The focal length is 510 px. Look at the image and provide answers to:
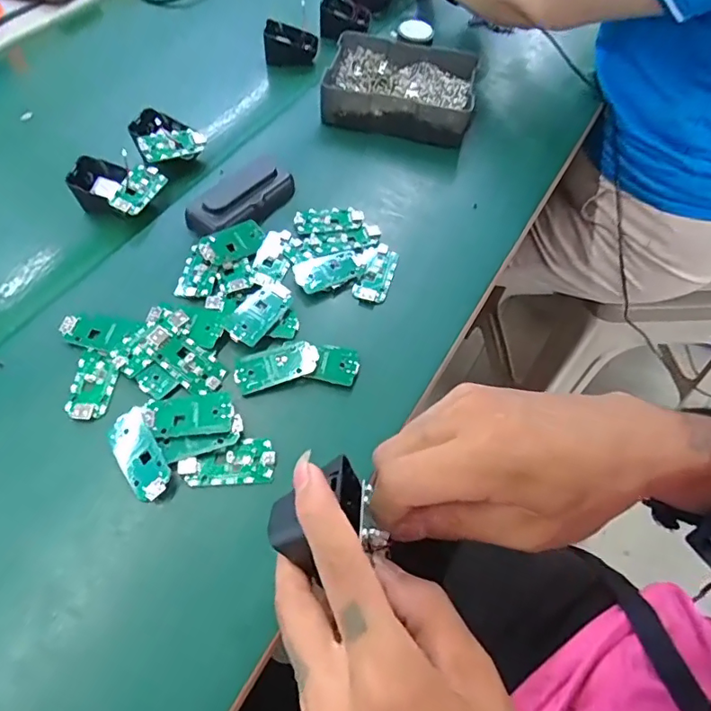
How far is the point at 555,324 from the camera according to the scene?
1209 millimetres

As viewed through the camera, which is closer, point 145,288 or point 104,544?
point 104,544

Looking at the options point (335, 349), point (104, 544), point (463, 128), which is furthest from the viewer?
point (463, 128)

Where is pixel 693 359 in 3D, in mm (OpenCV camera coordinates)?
(686, 6, 1070)

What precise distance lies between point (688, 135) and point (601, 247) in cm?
16.1

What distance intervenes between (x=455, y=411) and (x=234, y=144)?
1.498 ft

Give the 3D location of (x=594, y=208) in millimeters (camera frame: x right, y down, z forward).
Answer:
(315, -195, 682)

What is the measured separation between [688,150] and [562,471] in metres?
0.563

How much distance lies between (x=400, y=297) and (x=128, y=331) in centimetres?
22.9

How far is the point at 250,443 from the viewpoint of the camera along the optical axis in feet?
1.191

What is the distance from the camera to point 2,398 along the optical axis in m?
0.378

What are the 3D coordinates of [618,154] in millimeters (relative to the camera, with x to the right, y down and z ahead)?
(332, -255, 652)

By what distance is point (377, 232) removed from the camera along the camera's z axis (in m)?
0.477

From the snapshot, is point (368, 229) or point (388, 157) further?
point (388, 157)

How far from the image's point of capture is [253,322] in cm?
40.3

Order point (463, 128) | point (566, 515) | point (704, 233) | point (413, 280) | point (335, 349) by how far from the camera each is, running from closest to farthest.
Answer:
point (566, 515) < point (335, 349) < point (413, 280) < point (463, 128) < point (704, 233)

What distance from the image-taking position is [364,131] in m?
0.569

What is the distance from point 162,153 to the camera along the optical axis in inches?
19.55

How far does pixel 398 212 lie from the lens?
500 mm

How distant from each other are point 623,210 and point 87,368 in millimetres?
651

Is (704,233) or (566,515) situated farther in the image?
(704,233)

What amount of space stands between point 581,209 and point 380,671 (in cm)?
67.3

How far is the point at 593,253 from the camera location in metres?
0.712
